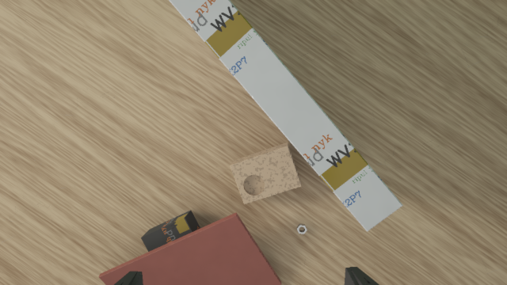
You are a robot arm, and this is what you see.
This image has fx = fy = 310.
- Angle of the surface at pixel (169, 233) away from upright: 90°
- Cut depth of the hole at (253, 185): 0.5 centimetres
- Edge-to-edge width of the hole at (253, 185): 2.2 centimetres
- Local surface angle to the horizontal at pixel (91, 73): 0°
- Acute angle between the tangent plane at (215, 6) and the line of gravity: 90°
